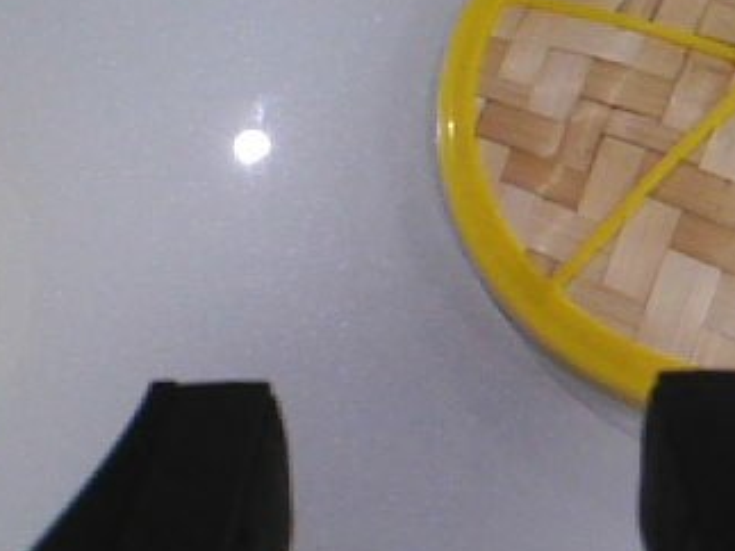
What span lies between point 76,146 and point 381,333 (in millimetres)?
144

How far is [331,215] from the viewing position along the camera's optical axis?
0.407 m

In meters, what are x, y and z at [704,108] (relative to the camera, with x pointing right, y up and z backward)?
(0.109, 0.054, -0.355)

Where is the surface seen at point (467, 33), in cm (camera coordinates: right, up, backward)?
(3.6, 8.8, -40.2)

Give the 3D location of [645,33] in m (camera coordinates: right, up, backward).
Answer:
(0.094, 0.082, -0.370)

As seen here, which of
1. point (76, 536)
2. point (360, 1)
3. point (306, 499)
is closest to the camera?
point (76, 536)

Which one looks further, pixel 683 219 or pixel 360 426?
pixel 360 426

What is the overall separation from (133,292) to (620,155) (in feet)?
0.585

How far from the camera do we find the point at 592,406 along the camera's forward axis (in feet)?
1.202

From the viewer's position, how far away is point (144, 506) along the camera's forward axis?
0.095 meters

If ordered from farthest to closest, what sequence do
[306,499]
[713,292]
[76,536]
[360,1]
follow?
[360,1] > [306,499] > [713,292] > [76,536]

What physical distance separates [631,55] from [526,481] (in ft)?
0.473

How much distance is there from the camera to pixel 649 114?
14.17 inches

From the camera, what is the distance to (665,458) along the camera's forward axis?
4.09 inches

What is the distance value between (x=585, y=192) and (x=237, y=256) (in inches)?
5.03

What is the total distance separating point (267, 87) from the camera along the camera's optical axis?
1.416ft

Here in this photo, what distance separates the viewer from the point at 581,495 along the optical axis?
1.173 ft

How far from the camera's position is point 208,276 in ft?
1.333

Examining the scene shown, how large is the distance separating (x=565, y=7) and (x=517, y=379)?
0.430 ft

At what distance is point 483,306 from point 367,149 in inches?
2.98

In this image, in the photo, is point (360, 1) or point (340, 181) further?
point (360, 1)

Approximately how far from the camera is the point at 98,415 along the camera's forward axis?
395 millimetres

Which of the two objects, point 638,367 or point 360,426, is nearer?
point 638,367
